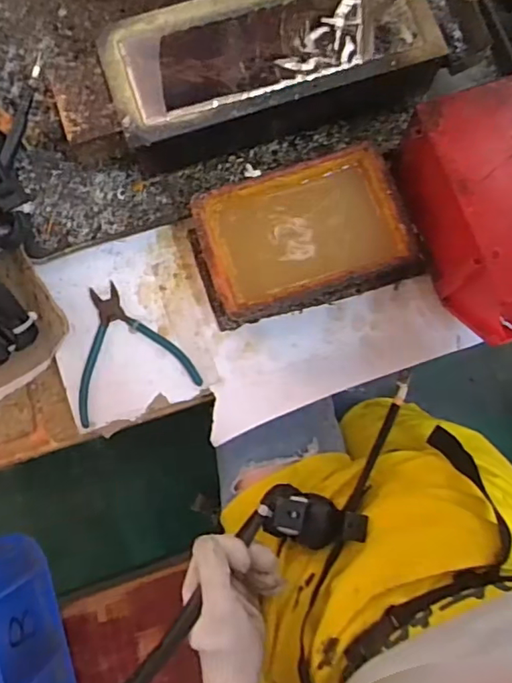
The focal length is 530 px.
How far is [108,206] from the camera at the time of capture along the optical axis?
60.4cm

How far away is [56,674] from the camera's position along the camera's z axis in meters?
0.63

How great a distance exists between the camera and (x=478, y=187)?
477 mm

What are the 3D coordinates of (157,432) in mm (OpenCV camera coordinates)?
(-247, 230, 1383)

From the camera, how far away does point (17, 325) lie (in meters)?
0.55

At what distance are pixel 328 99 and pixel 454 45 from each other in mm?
148

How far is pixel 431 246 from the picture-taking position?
56.4 centimetres

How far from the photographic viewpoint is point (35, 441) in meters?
0.60

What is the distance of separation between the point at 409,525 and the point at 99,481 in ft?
3.55

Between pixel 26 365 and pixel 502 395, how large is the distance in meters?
1.37

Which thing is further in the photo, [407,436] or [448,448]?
[407,436]

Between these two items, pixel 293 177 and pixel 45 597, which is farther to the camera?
pixel 45 597

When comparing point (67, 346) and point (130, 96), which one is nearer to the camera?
point (130, 96)

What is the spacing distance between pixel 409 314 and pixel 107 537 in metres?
1.13

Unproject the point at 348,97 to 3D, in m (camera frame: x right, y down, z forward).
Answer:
(0.101, -0.266, 0.567)

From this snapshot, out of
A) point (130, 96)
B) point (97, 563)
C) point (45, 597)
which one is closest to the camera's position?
point (130, 96)

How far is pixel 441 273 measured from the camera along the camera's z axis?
0.56 meters

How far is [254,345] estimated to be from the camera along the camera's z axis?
578mm

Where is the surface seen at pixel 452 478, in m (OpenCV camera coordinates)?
(0.198, 0.138, 0.534)

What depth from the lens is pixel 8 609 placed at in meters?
0.58

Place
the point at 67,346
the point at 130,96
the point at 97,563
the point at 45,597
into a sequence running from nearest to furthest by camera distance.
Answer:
the point at 130,96, the point at 67,346, the point at 45,597, the point at 97,563

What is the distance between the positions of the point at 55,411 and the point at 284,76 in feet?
1.42

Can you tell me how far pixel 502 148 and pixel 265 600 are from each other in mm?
489
